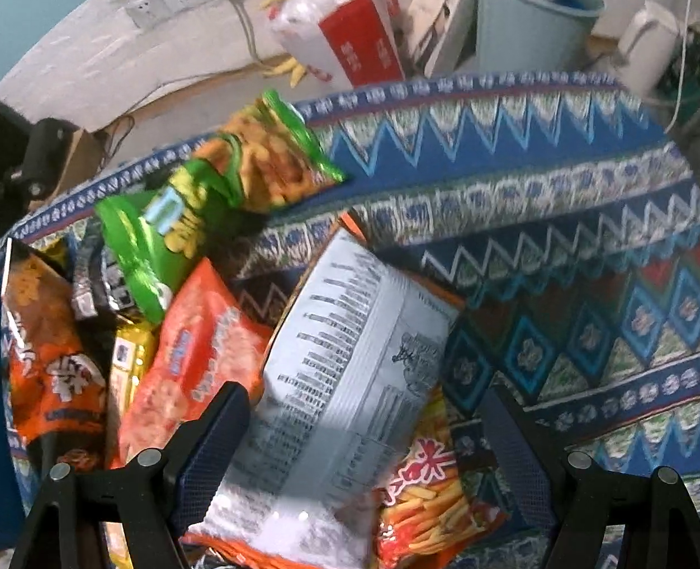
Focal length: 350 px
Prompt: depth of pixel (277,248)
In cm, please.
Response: approximately 19.8 cm

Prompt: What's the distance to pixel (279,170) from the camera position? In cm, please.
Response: approximately 16.7 cm

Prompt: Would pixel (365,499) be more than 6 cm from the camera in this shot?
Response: yes

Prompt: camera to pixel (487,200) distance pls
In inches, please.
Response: approximately 7.1 in

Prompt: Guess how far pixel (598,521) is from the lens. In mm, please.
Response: approximately 43 mm

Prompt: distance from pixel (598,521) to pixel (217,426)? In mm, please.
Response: approximately 97 mm

